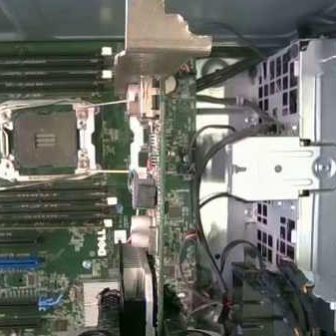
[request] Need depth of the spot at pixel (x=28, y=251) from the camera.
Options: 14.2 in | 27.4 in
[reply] 14.2 in
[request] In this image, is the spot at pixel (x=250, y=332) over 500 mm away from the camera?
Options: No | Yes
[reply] No
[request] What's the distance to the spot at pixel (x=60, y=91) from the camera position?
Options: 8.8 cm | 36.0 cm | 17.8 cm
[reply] 36.0 cm
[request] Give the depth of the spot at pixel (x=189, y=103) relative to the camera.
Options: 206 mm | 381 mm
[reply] 381 mm
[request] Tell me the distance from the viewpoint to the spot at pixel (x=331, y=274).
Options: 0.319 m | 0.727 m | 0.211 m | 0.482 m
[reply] 0.319 m
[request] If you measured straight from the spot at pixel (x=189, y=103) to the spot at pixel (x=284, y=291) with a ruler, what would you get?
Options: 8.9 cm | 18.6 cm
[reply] 18.6 cm
